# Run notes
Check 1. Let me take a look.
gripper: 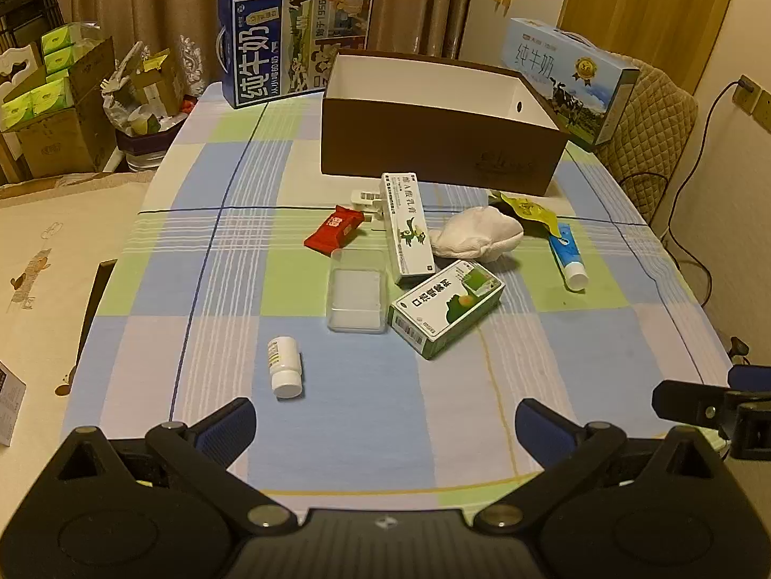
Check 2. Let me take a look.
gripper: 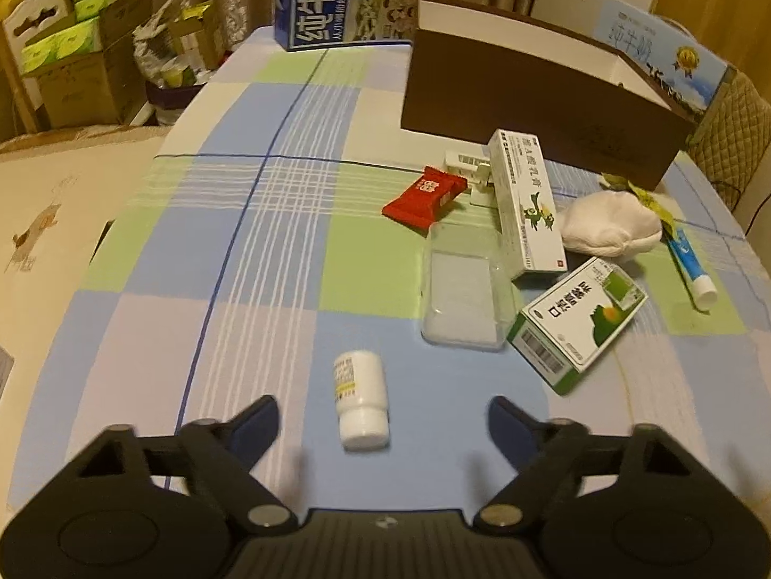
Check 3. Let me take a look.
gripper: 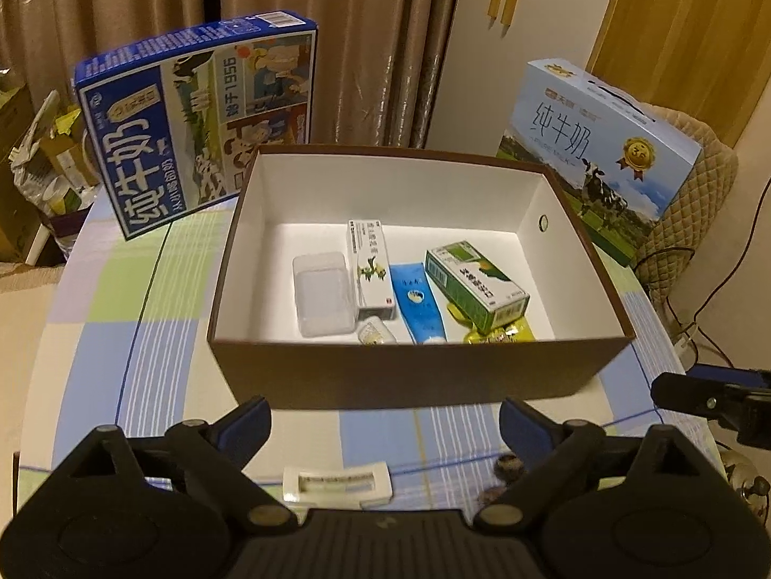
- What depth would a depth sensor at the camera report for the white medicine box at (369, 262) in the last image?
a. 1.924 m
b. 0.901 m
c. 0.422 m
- c
